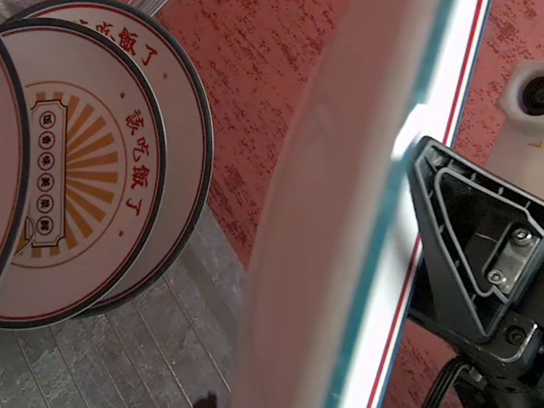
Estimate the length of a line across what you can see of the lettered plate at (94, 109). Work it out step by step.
Real span ≈ 16.6 cm
Opposite edges: (70, 315), (87, 28)
Span in pixels = √((87 - 70)² + (315 - 28)²) = 288 px
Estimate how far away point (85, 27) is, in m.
0.32
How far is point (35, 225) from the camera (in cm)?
30.6
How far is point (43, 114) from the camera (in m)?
0.32
